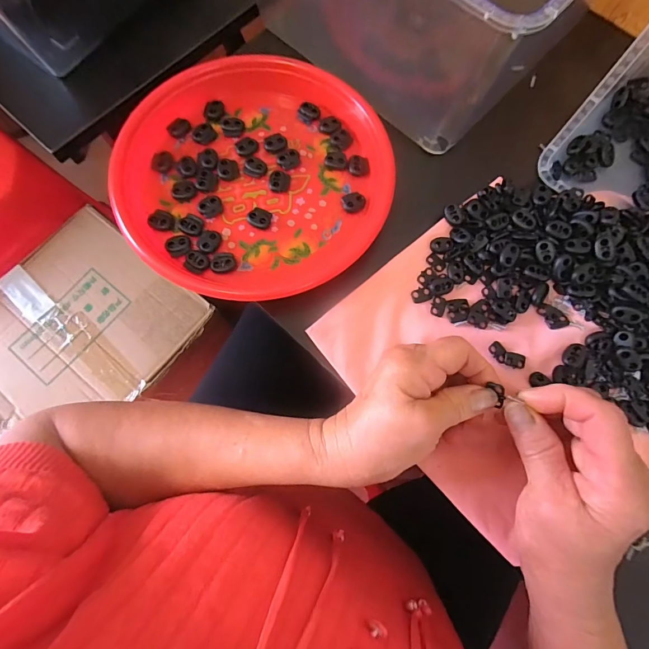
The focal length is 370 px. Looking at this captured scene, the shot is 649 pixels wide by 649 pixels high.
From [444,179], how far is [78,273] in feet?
1.816

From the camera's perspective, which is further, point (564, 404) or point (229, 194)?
point (229, 194)

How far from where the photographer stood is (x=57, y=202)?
634mm

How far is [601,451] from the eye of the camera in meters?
0.204

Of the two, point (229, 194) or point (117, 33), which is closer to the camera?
point (229, 194)

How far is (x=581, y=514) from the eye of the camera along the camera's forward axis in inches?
7.85

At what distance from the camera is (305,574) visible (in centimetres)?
22.4

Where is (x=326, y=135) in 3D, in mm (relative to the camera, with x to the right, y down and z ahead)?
(2, -182, 359)

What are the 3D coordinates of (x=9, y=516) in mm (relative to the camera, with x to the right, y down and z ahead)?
(-160, 97, 189)

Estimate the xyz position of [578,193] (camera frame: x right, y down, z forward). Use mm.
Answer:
(223, -115, 328)

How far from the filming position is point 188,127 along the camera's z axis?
0.356 m

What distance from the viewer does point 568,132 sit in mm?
310

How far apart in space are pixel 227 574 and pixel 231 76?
407mm

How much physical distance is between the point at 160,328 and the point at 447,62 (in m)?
0.499

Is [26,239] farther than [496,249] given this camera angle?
Yes

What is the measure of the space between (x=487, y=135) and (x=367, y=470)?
342 millimetres

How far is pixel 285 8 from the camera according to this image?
1.245ft

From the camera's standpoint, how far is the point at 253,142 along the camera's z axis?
1.152ft

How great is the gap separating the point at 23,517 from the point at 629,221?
0.464 m

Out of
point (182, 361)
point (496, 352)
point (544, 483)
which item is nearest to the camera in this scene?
point (544, 483)

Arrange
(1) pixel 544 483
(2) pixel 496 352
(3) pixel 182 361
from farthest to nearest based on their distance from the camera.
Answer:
(3) pixel 182 361
(2) pixel 496 352
(1) pixel 544 483

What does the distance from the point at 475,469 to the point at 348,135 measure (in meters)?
0.315

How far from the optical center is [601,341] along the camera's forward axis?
1.000 feet
